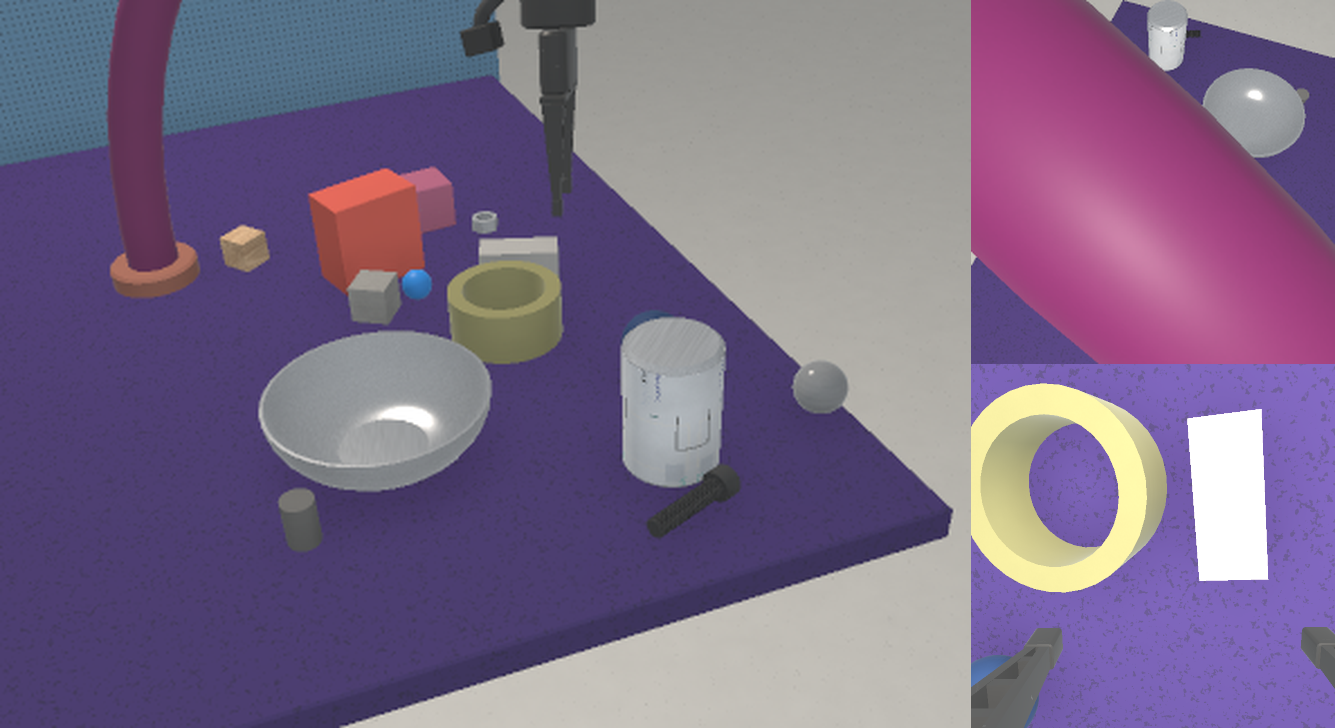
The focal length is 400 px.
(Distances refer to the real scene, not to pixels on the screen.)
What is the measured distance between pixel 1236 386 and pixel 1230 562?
0.096 metres

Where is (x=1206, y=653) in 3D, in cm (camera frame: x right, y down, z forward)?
(3.3, 6.7, 24.9)

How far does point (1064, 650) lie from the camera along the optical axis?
0.896 ft

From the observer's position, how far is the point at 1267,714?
0.248 meters

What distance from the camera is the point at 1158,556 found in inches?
9.57

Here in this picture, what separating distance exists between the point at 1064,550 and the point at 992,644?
0.103m

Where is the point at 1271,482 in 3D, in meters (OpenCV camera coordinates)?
(0.065, -0.035, 0.219)

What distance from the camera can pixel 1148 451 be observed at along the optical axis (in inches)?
8.03

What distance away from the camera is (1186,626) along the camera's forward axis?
0.248 meters

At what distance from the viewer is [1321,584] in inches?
8.82

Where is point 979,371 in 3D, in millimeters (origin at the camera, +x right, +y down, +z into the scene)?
(-107, -108, 245)

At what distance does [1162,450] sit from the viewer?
229 mm

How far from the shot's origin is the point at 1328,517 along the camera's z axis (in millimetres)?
216

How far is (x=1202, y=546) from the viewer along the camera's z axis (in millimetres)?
191

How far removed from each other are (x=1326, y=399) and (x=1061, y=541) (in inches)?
6.72

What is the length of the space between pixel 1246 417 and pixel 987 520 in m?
0.140
